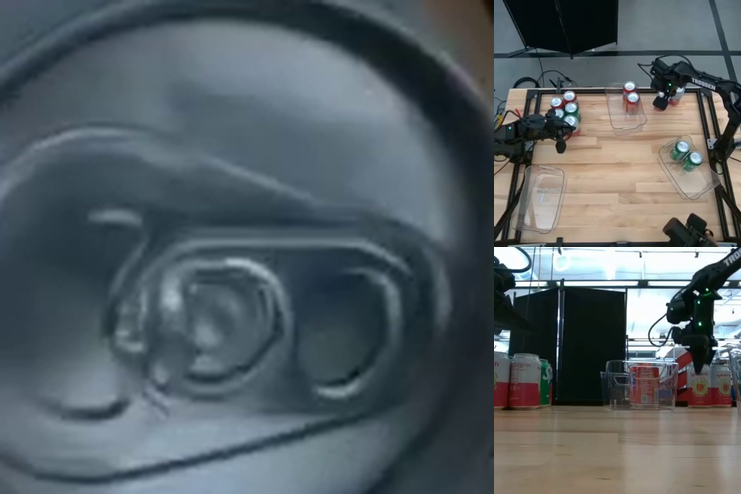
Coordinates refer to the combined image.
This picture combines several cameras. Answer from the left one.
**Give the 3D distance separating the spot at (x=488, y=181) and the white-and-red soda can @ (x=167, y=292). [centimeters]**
Roughly 2.7cm

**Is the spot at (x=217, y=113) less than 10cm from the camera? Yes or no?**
Yes

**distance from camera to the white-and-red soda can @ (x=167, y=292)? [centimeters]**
Roughly 8.6cm

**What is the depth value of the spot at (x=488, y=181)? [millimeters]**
Roughly 93mm

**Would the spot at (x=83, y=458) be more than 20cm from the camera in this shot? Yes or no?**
No

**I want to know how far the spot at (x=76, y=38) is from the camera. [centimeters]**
Roughly 8.2cm

